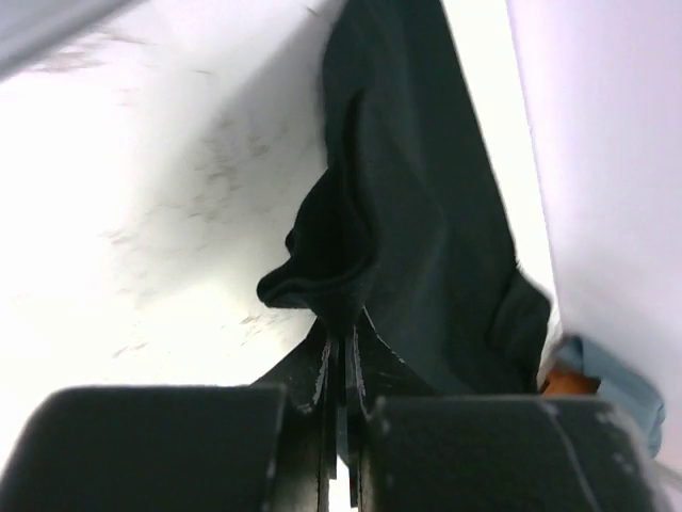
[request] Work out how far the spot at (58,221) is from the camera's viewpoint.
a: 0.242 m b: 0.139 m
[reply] a
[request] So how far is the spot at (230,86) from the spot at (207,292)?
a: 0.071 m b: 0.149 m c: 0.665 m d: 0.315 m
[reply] b
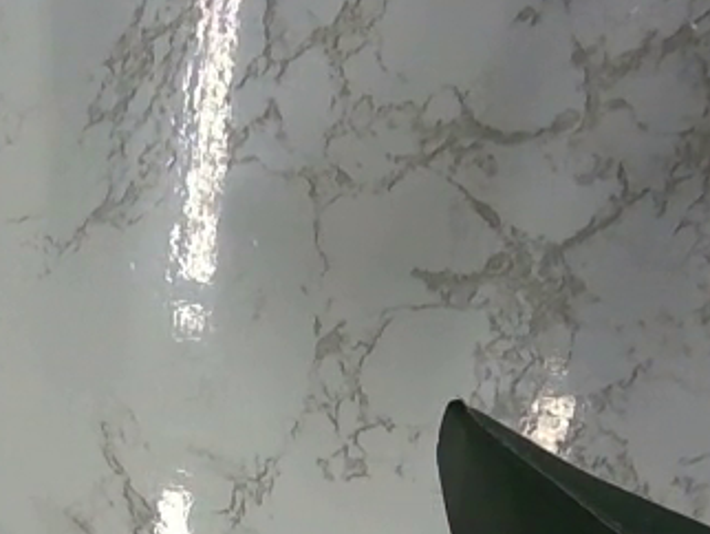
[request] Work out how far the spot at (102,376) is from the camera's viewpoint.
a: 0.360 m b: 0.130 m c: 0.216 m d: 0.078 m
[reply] c
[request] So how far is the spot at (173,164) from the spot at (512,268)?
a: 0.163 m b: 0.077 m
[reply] b
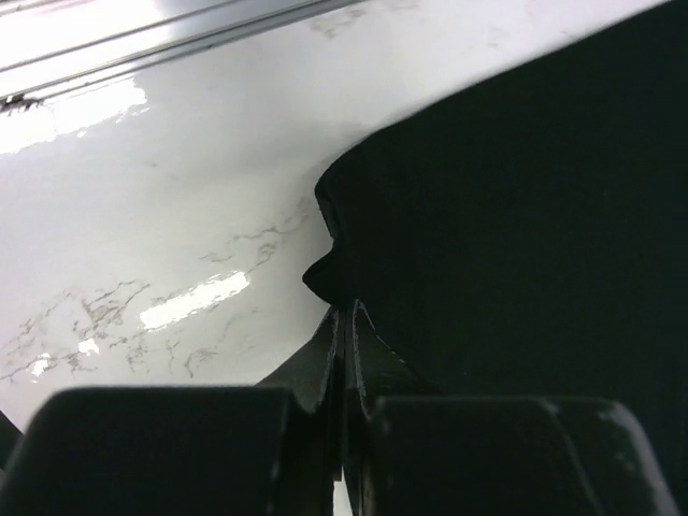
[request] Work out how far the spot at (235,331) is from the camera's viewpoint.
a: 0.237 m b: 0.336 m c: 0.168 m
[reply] a
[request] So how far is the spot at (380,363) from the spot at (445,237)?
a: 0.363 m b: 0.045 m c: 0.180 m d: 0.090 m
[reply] c
